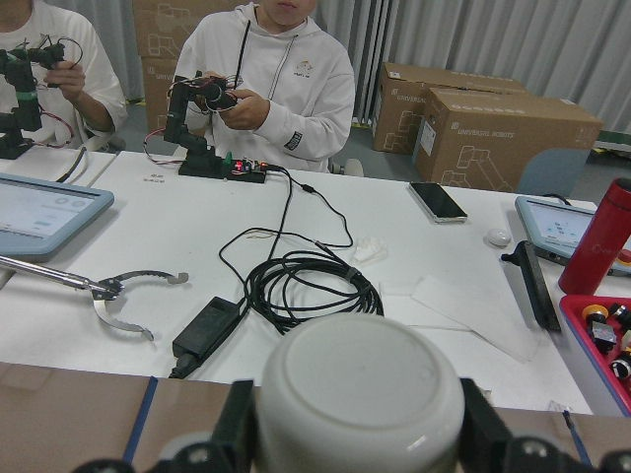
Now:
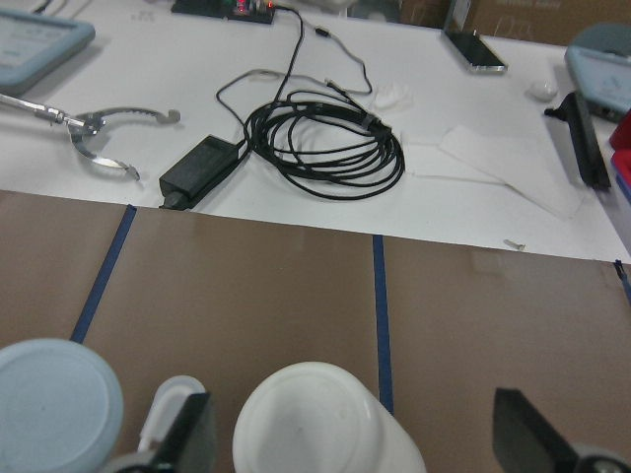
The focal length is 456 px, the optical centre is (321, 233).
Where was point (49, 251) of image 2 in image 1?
[84, 427]
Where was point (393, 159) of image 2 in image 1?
[374, 310]
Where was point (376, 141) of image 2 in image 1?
[358, 295]
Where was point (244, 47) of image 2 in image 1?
[241, 206]
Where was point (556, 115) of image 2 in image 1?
[511, 261]
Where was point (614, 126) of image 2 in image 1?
[561, 269]
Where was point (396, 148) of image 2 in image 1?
[376, 299]
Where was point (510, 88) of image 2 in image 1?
[470, 235]
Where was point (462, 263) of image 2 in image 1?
hidden
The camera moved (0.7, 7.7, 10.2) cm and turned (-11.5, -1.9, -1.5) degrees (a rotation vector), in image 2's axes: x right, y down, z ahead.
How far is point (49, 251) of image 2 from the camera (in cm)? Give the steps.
Same point in image 1: (84, 427)
Lens distortion: small
With the camera's turn undone = (84, 427) rotated by (11.5, 1.9, 1.5) degrees = (113, 319)
Parallax in y = 319 − 251 = 68 px
Pixels from centre = 319 − 233 = 86 px
Depth = (focal length × move down − pixels from centre × move ahead) ÷ parallax = (456 × 7.7 − 86 × 10.2) ÷ 68 = (3511.2 − 877.2) ÷ 68 = 2634 ÷ 68 = 38.7 cm
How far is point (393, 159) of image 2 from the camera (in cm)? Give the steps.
Same point in image 1: (374, 310)
Lens distortion: small
With the camera's turn undone = (374, 310) rotated by (11.5, 1.9, 1.5) degrees = (388, 219)
Parallax in y = 219 − 159 = 60 px
Pixels from centre = 219 − 233 = -14 px
Depth = (focal length × move down − pixels from centre × move ahead) ÷ parallax = (456 × 7.7 − (-14) × 10.2) ÷ 60 = (3511.2 − (-142.8)) ÷ 60 = 3654 ÷ 60 = 60.9 cm
